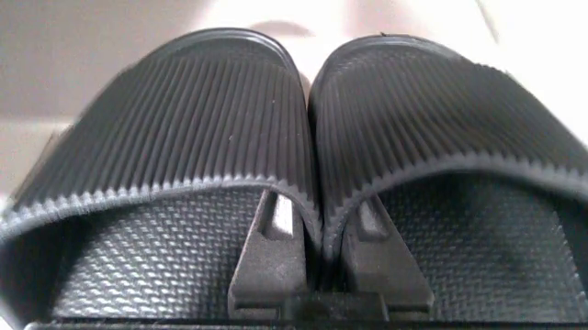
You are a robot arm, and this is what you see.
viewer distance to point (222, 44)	17.1 cm.
